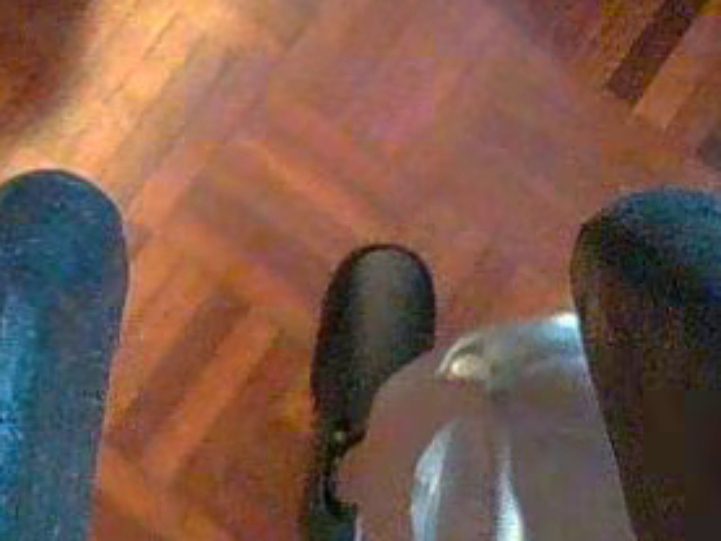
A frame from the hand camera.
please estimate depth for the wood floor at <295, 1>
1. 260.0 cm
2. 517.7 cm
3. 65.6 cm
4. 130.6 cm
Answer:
3.
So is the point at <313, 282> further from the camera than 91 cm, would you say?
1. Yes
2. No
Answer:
2.
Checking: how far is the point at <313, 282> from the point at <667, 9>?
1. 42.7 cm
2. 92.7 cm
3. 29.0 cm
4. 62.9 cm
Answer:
3.
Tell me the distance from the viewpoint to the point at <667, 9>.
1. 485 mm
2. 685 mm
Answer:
2.
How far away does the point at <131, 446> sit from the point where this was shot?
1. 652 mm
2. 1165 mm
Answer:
1.
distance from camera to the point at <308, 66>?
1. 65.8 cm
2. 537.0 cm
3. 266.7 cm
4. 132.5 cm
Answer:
1.
